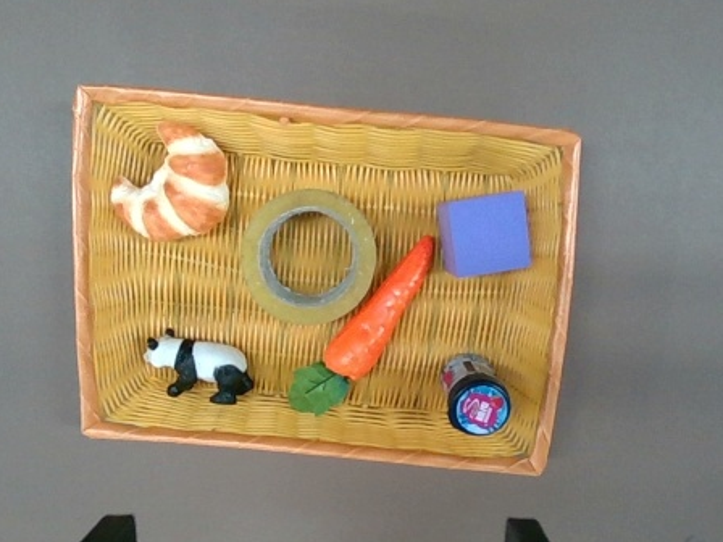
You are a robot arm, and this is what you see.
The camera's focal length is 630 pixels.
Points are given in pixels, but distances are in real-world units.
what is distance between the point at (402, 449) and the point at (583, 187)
28 cm.
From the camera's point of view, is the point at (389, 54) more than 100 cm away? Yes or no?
No.
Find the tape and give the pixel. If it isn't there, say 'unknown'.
(310, 257)
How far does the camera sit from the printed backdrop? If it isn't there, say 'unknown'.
unknown
